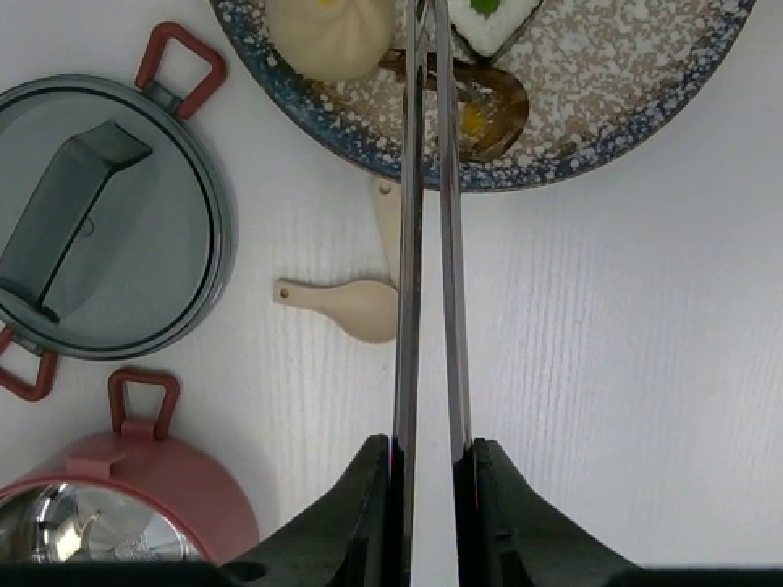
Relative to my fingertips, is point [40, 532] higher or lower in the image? Lower
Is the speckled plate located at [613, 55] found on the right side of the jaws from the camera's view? Yes
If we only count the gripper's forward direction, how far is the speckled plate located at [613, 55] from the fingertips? Roughly 24.2 centimetres
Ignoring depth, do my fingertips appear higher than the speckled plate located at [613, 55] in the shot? No
